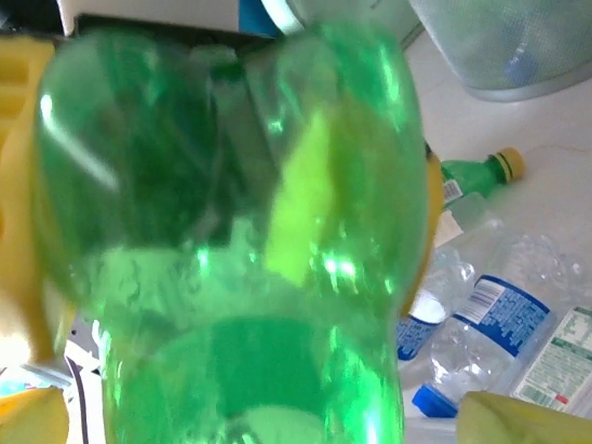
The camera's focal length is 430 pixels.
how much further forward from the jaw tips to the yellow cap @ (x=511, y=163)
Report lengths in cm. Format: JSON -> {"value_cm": 32.7}
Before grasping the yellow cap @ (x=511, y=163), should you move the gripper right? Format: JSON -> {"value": true}
